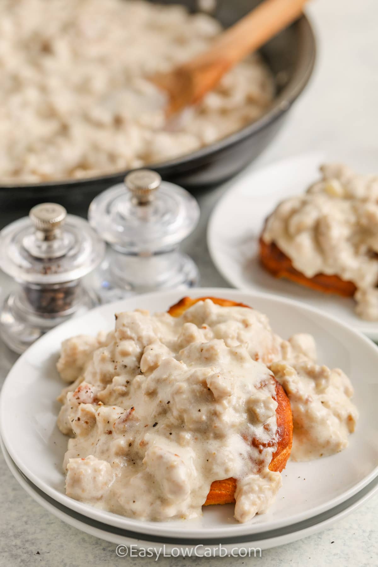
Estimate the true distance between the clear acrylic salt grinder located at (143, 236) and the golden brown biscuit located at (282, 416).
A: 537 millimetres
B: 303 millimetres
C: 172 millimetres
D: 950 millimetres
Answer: C
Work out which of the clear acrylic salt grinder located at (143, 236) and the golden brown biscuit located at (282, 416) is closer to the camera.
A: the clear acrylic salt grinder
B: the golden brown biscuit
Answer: B
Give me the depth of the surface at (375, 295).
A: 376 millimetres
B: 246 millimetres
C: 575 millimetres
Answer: C
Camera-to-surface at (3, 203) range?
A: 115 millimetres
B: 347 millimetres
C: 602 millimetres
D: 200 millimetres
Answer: C
